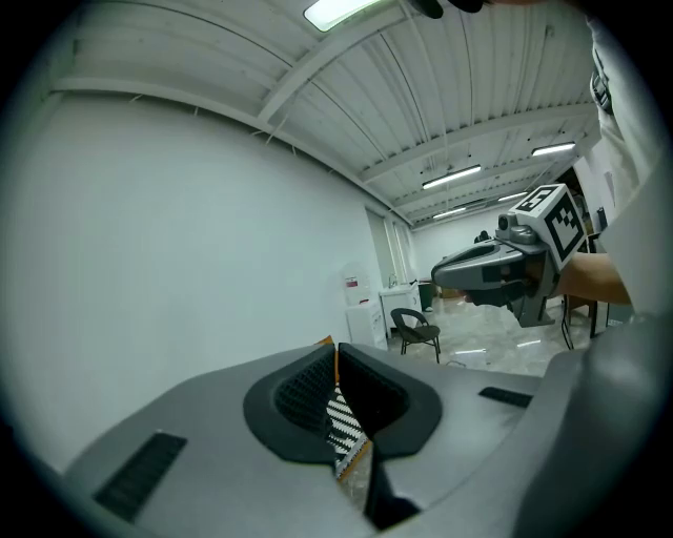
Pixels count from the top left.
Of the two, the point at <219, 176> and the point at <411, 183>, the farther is the point at <411, 183>.
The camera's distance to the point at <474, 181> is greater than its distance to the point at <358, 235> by 51 cm.
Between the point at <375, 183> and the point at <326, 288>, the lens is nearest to the point at <326, 288>.
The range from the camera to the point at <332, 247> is 204 cm.
